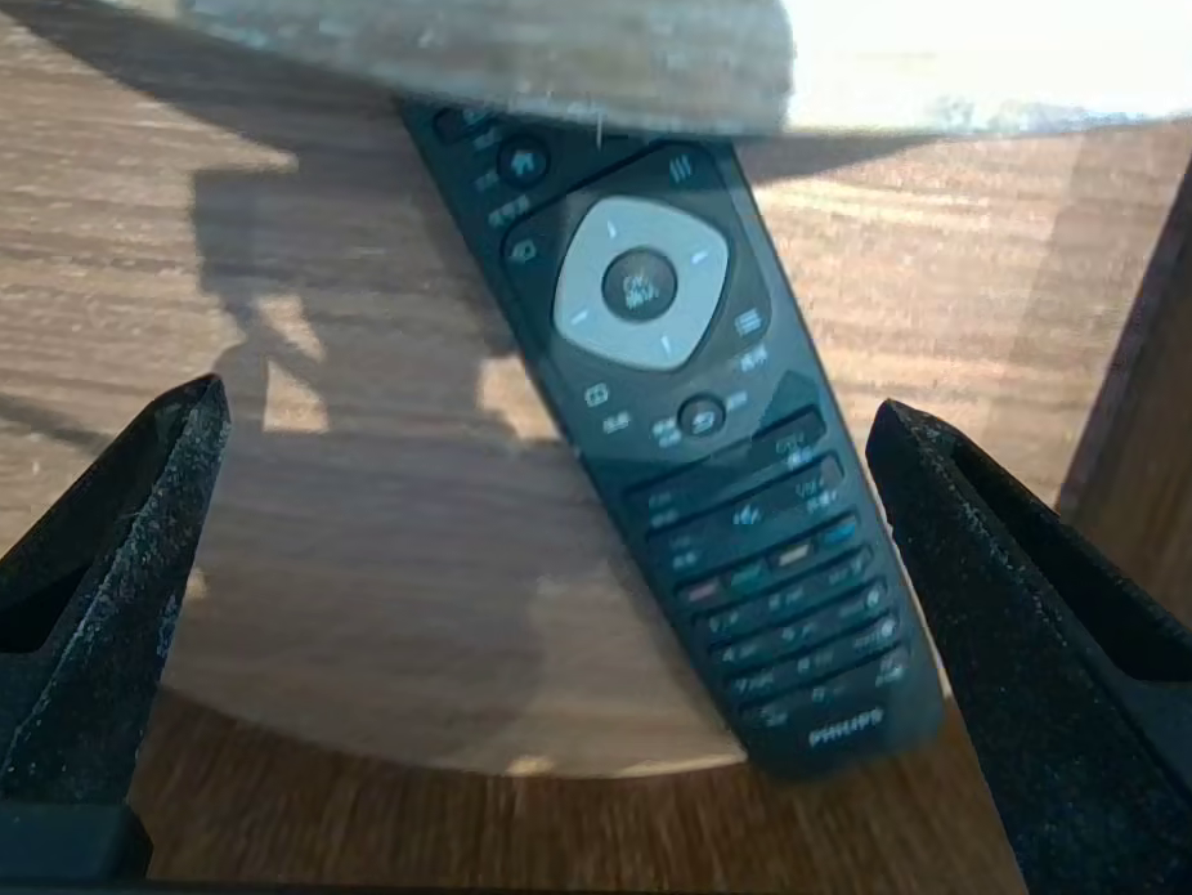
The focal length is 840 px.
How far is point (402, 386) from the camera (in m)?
0.177
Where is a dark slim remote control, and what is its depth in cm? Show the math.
Location: (606, 220)
Opposite edges: (583, 464), (813, 348)
Apparent span = √((813 - 583)² + (464 - 348)²) = 258 px
True span ≈ 4.7 cm
Distance from the camera = focal length · true span / apparent span = 840 · 4.7 / 258 = 15.3 cm
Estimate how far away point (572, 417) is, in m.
0.160
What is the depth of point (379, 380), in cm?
17.7
